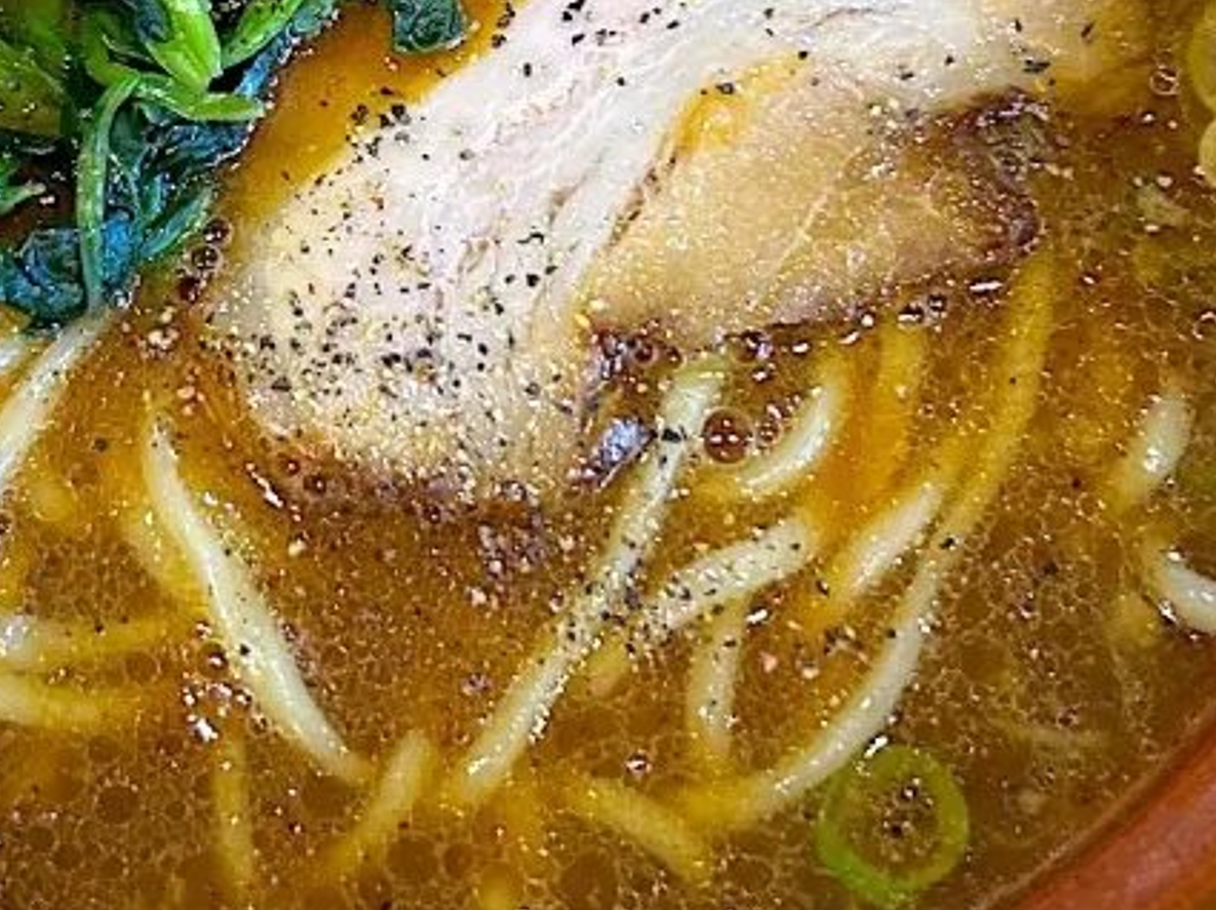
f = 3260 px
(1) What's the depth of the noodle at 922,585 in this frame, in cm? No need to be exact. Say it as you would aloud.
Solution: Twenty-eight centimetres.
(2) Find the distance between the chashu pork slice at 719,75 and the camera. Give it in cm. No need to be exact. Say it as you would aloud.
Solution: Thirty-one centimetres.
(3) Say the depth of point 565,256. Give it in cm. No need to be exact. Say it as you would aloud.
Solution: Thirty centimetres.
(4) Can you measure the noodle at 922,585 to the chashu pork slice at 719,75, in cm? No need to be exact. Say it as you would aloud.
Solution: Five centimetres.
